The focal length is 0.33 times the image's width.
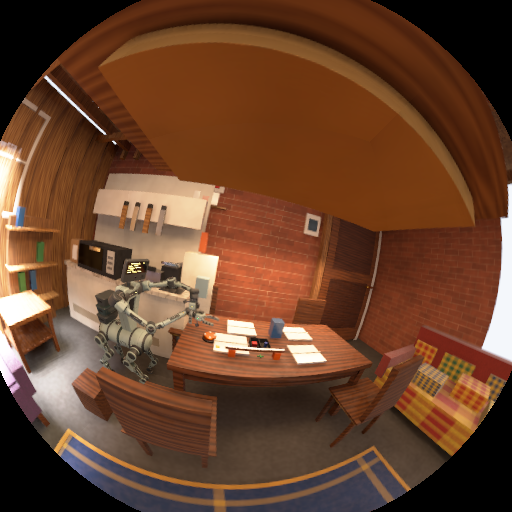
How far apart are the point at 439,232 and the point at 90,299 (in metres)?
5.37

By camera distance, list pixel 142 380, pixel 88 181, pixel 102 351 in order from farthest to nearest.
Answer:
pixel 88 181 → pixel 102 351 → pixel 142 380

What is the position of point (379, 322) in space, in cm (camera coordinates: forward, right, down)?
(264.9, 254.9, 137.3)

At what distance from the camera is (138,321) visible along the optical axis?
97.7cm

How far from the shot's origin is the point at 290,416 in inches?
43.57

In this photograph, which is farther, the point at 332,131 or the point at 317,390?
the point at 317,390

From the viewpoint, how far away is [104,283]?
4.838 ft

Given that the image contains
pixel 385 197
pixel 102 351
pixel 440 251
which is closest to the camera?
pixel 385 197

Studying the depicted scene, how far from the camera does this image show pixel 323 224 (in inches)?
105.17

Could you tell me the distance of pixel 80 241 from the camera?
132.2cm

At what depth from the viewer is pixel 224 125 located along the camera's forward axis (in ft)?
0.64

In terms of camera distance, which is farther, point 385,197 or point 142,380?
point 142,380

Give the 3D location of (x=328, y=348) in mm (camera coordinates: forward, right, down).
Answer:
(1302, 670, 855)

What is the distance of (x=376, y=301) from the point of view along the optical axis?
2.89 meters

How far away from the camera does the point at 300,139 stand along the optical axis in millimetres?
202

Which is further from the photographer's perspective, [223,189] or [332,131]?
[223,189]

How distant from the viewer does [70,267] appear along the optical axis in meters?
1.35

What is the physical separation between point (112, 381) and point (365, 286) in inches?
142.77

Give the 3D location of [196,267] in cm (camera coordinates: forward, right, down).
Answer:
(190.1, -69.9, 13.5)

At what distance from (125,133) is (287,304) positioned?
2.94 metres

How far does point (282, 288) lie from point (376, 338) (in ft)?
7.76

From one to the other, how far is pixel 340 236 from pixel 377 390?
241.2 cm

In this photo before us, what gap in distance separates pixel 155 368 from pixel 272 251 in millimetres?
2365
